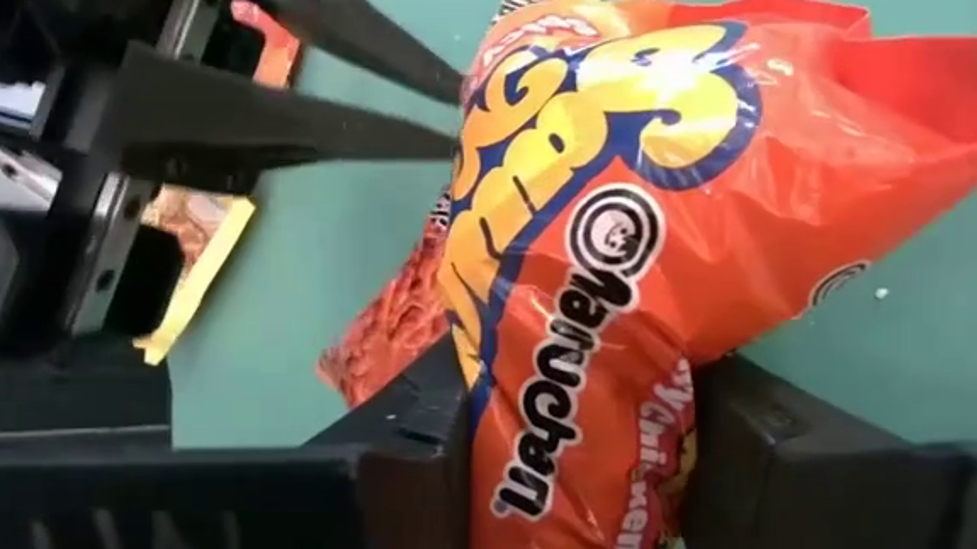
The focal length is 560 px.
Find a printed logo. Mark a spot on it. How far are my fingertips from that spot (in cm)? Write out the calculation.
Where the fingertips would meet: pixel (582, 339), depth ≈ 10.9 cm
Printed logo: pixel (617, 221), depth ≈ 6.8 cm
Forward = object depth − fingertip depth = 6.8 − 10.9 = -4.1 cm
Right of the fingertips ≈ 0.0 cm
Down from the fingertips ≈ -2.1 cm
Straight-line distance = √(forward² + right² + down²) = √((-4.1)² + 0.0² + (-2.1)²) = 4.6 cm
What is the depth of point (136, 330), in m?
0.152
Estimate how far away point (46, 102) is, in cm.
11.6
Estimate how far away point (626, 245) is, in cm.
6.8
